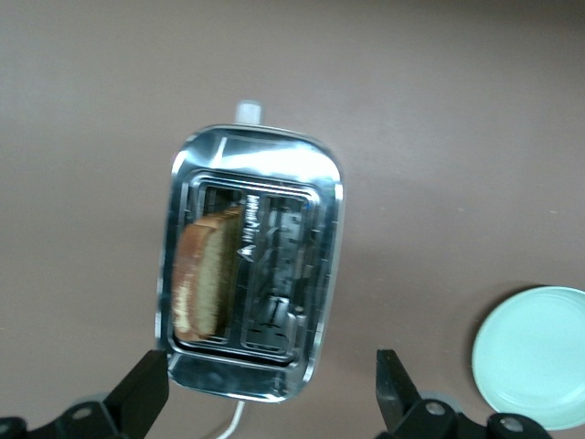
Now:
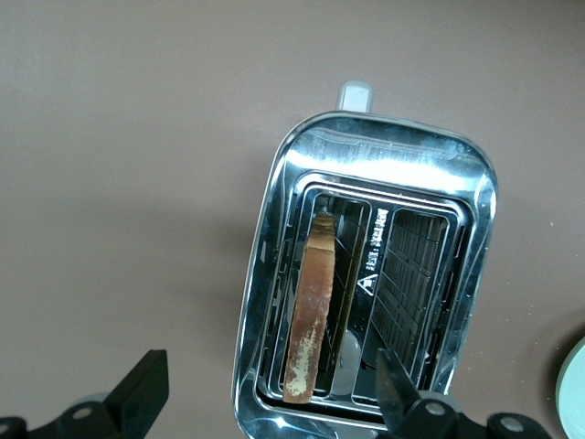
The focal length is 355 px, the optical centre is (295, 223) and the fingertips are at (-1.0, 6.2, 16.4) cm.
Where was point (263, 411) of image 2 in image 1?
[177, 353]
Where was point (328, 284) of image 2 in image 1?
[196, 248]
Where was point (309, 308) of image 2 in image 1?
[183, 265]
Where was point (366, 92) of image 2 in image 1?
[256, 108]
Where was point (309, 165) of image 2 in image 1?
[198, 165]
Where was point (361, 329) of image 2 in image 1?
[244, 288]
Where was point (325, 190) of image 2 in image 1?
[212, 183]
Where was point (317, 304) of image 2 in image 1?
[188, 262]
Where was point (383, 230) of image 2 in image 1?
[255, 211]
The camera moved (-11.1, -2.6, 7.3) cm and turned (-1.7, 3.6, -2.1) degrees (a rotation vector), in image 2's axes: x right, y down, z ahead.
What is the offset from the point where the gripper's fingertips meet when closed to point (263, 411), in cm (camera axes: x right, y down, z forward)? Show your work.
In image 1: (177, 353)
Lens distortion: small
Without the rotation = (177, 353) rotated by (1.7, -3.6, 2.1) degrees = (148, 339)
Disparity in x = 148 - 263 = -115 px
Pixels from centre = 148 - 295 = -147 px
Depth = (focal length * move right - pixels from centre * move ahead) / disparity = (355 * (-11.1) - (-147) * 7.3) / (-115) = (-3940.5 - (-1073.1)) / (-115) = -2867.4 / (-115) = 24.9 cm
Right of the camera = (x - centre x) * depth / focal length = (263 - 295) * 24.9 / 355 = -2.2 cm
Down from the camera = (y - centre y) * depth / focal length = (411 - 223) * 24.9 / 355 = 13.2 cm
From the fingertips = (right, down, depth) - fingertips = (-2.2, 13.2, 24.9) - (-1.0, 6.2, 16.4) = (-1.2, 7.0, 8.5) cm
If I closed now, would that point be between the fingertips? no
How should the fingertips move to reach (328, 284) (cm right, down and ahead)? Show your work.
In image 1: (196, 248)
Lens distortion: small
Without the rotation = (196, 248) rotated by (1.7, -3.6, 2.1) degrees = (171, 234)
Disparity in x = 171 - 328 = -157 px
Pixels from centre = 171 - 295 = -124 px
Depth = (focal length * move right - pixels from centre * move ahead) / disparity = (355 * (-11.1) - (-124) * 7.3) / (-157) = (-3940.5 - (-905.2)) / (-157) = -3035.3 / (-157) = 19.3 cm
Right of the camera = (x - centre x) * depth / focal length = (328 - 295) * 19.3 / 355 = 1.8 cm
Down from the camera = (y - centre y) * depth / focal length = (284 - 223) * 19.3 / 355 = 3.3 cm
From the fingertips = (right, down, depth) - fingertips = (1.8, 3.3, 19.3) - (-1.0, 6.2, 16.4) = (2.8, -2.9, 2.9) cm
If I closed now, would that point be between the fingertips? no
